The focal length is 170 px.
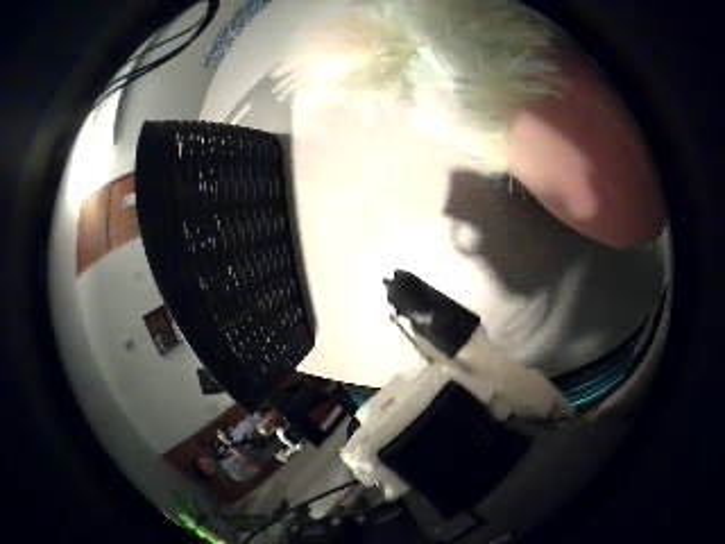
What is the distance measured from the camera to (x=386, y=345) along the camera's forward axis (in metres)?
0.165

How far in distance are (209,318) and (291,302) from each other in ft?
0.305

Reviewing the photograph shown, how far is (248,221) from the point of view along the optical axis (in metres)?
0.128

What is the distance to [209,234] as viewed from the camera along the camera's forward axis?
3.93 inches

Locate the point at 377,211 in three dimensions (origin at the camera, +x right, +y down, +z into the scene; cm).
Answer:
(1.3, -4.0, 11.8)

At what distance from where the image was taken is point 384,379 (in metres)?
0.192

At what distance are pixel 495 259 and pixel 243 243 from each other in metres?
0.188

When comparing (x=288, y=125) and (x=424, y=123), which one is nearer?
(x=424, y=123)

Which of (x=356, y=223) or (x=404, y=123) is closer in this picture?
(x=404, y=123)

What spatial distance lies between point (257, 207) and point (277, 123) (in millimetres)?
99

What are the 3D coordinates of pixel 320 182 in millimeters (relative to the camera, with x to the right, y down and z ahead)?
(-33, -73, 135)

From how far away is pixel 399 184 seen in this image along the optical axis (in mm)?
102

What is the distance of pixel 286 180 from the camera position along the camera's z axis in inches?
6.06

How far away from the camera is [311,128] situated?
4.64 inches

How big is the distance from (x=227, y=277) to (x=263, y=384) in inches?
5.27

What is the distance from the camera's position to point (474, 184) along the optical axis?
7.9 centimetres

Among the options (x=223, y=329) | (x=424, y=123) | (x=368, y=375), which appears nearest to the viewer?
(x=424, y=123)

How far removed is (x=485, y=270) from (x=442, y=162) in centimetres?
7.1

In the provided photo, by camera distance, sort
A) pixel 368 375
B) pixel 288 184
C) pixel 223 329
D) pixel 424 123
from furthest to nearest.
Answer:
1. pixel 368 375
2. pixel 288 184
3. pixel 223 329
4. pixel 424 123

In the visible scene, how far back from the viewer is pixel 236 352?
12.9 cm

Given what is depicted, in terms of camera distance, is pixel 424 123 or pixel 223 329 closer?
pixel 424 123

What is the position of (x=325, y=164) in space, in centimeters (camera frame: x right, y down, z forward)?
(-2.8, -8.5, 12.6)

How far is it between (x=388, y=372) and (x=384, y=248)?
0.152 m
